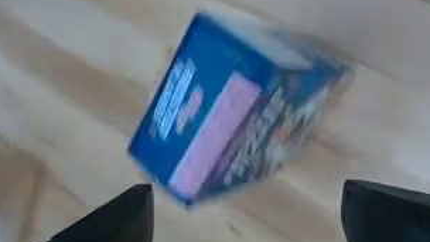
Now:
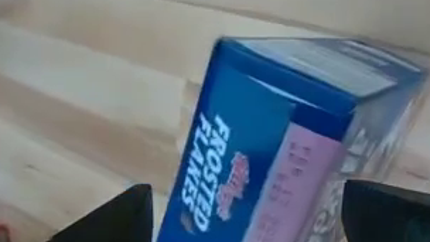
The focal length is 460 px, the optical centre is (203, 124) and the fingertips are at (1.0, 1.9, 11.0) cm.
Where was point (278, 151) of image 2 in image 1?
[226, 92]
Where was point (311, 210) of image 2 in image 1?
[237, 134]
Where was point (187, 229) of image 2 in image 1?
[152, 137]
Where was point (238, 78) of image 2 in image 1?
[207, 38]
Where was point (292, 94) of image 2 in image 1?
[243, 57]
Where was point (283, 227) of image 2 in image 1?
[220, 143]
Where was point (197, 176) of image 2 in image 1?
[167, 98]
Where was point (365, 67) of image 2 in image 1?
[297, 53]
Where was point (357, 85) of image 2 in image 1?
[283, 61]
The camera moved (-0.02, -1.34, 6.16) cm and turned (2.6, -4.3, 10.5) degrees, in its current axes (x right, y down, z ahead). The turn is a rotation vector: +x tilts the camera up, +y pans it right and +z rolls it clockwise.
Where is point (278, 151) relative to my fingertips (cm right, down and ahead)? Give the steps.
In image 1: (226, 92)
Lens distortion: small
Corrected for the turn = (226, 92) rotated by (-2.6, 4.3, -10.5) degrees = (256, 106)
Disparity in y = 106 − 151 = -45 px
Pixels from centre = 106 − 124 = -18 px
Depth = (focal length × move down − pixels from centre × move ahead) ÷ disparity = (460 × (-1.34) − (-18) × 6.16) ÷ (-45) = (-616.4 − (-110.88)) ÷ (-45) = -505.52 ÷ (-45) = 11.2 cm
Right of the camera = (x − centre x) × depth ÷ focal length = (278 − 203) × 11.2 ÷ 460 = 1.8 cm
Down from the camera = (y − centre y) × depth ÷ focal length = (151 − 124) × 11.2 ÷ 460 = 0.7 cm
From the fingertips = (right, down, depth) − fingertips = (1.8, 0.7, 11.2) − (1.0, 1.9, 11.0) = (0.8, -1.2, 0.2) cm
Would closing now pinch that exact spot? maybe
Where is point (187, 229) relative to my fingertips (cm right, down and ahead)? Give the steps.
In image 1: (152, 137)
Lens distortion: small
Corrected for the turn = (152, 137) rotated by (-2.6, 4.3, -10.5) degrees = (192, 164)
Disparity in y = 164 − 229 = -65 px
Pixels from centre = 164 − 124 = 40 px
Depth = (focal length × move down − pixels from centre × move ahead) ÷ disparity = (460 × (-1.34) − 40 × 6.16) ÷ (-65) = (-616.4 − 246.4) ÷ (-65) = -862.8 ÷ (-65) = 13.3 cm
Right of the camera = (x − centre x) × depth ÷ focal length = (187 − 203) × 13.3 ÷ 460 = -0.5 cm
Down from the camera = (y − centre y) × depth ÷ focal length = (229 − 124) × 13.3 ÷ 460 = 3.0 cm
From the fingertips = (right, down, depth) − fingertips = (-0.5, 3.0, 13.3) − (1.0, 1.9, 11.0) = (-1.5, 1.1, 2.3) cm
Would closing now pinch that exact spot? no
